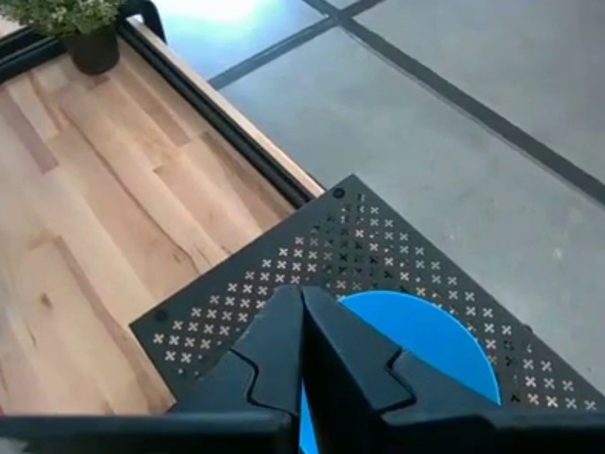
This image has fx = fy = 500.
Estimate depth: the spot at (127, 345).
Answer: 479 mm, roughly.
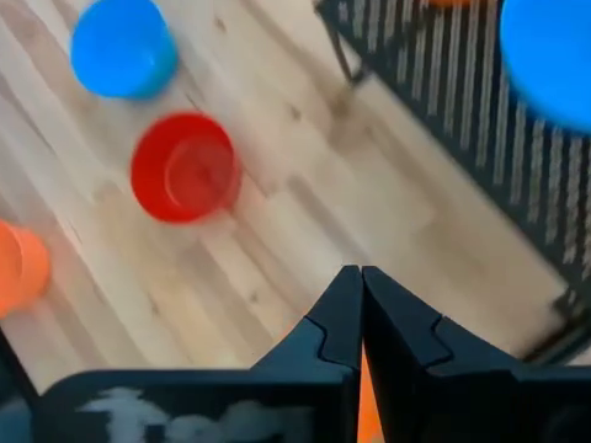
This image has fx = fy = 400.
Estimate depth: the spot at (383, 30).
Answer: 275 mm, roughly.
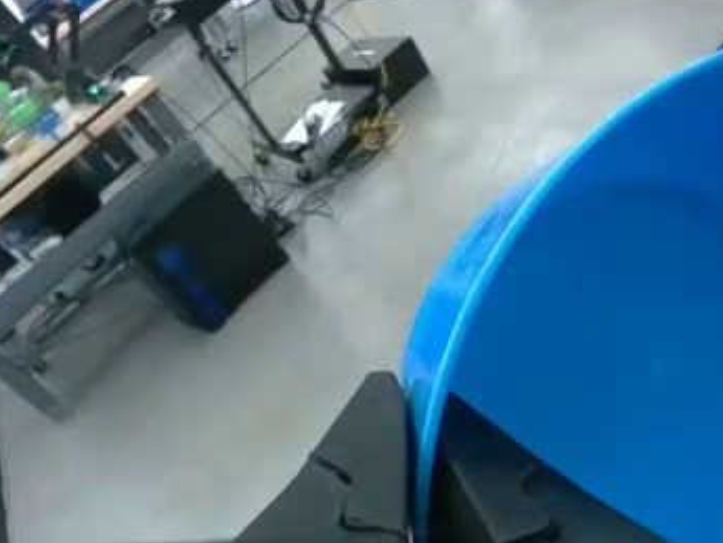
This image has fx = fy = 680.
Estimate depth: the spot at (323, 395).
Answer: 2041 mm, roughly.
